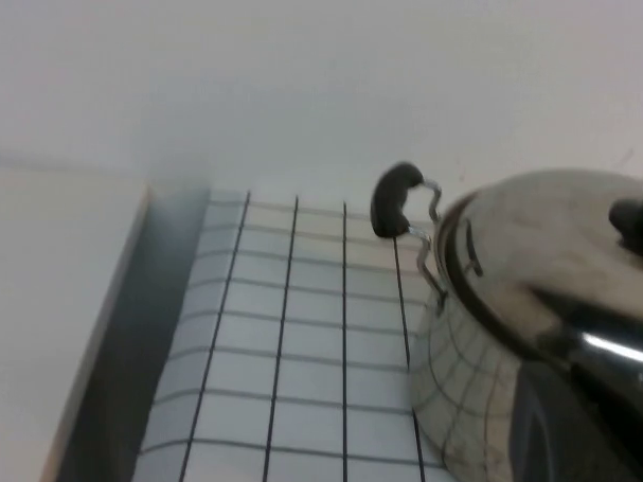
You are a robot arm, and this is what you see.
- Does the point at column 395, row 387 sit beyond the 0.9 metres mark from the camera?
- No
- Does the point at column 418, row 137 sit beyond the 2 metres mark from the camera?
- No
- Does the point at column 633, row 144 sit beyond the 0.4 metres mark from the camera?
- Yes
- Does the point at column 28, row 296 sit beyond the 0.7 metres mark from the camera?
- No
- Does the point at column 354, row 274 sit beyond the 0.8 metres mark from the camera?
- No
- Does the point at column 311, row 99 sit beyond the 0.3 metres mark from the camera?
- Yes
